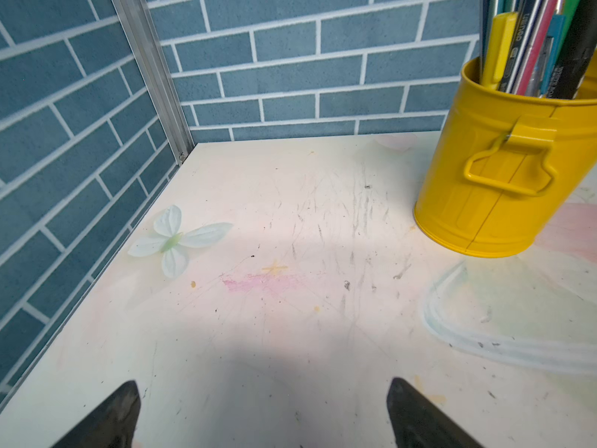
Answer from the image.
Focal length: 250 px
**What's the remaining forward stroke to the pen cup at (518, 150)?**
around 96mm

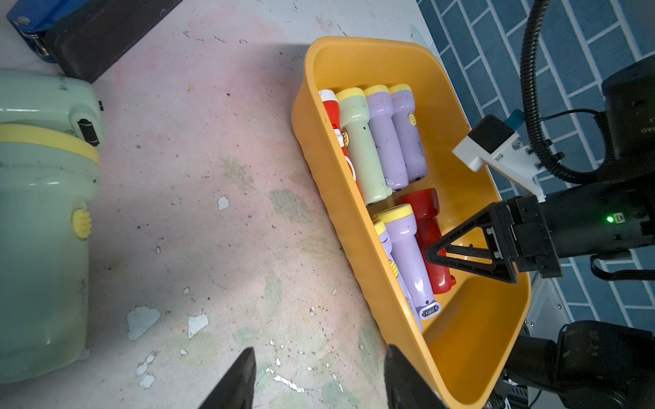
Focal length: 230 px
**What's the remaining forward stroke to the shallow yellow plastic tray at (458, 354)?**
around 107mm

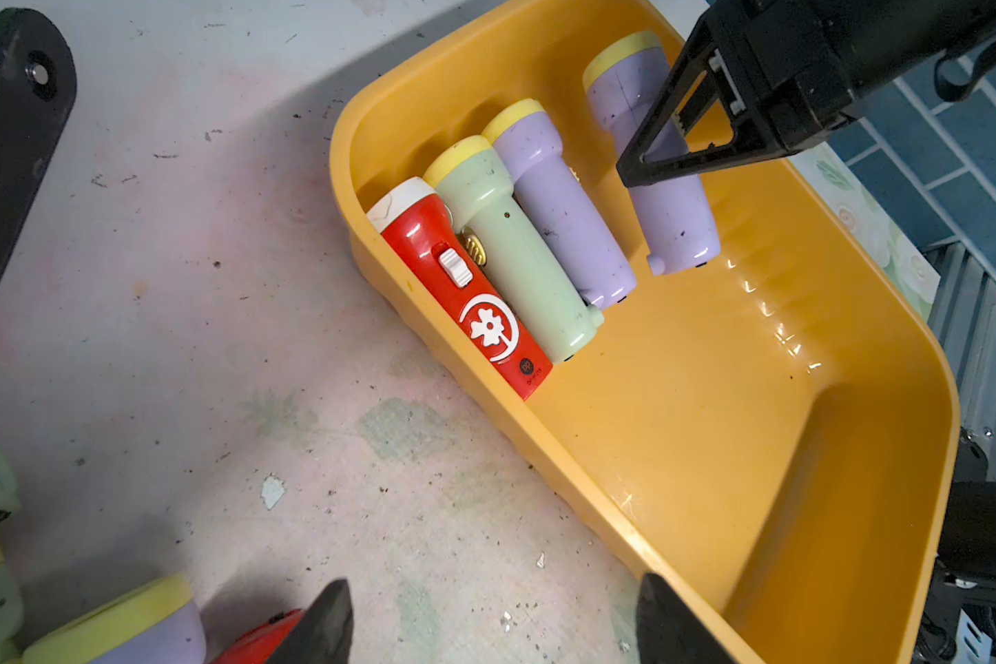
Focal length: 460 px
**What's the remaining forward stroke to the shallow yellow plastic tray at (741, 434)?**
around 183mm

